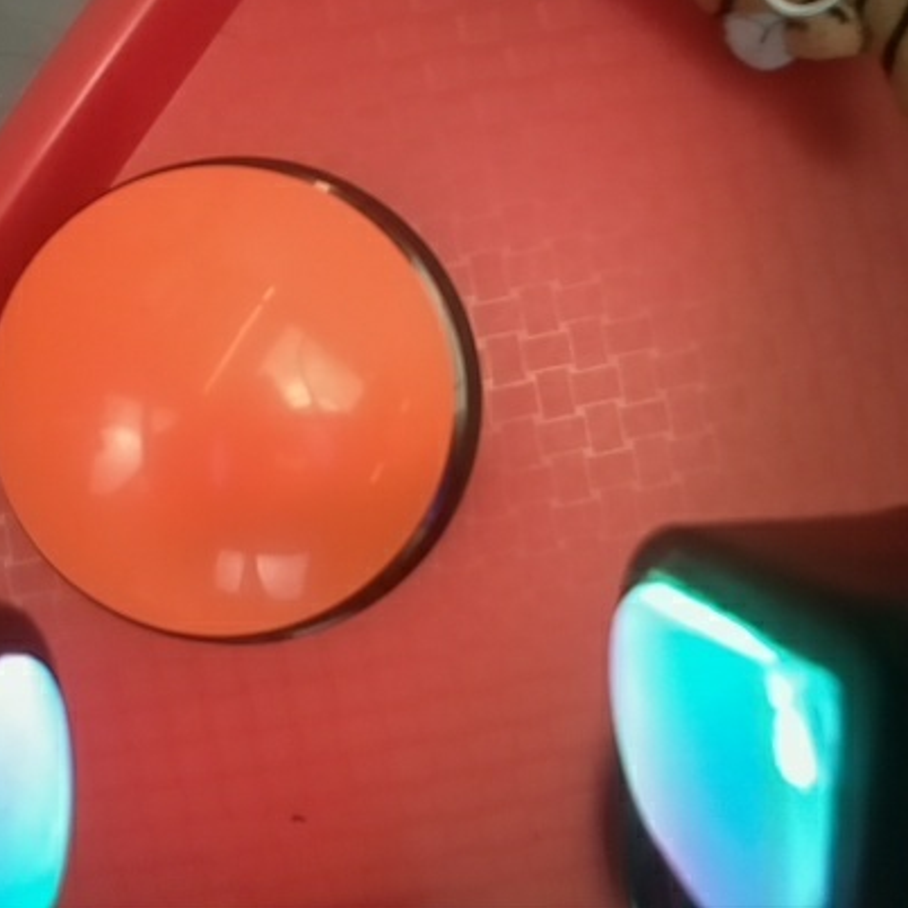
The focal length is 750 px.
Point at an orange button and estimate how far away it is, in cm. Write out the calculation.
Position in the image: (229, 394)
Endpoints: (232, 159), (232, 640)
Span in the image = 640 - 159 = 481 px
Physical span ~ 7.0 cm
Distance from the camera = focal length * physical span / span in the image = 750 * 7.0 / 481 = 10.9 cm
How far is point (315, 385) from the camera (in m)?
0.106
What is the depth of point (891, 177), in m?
0.141
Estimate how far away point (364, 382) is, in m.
0.107
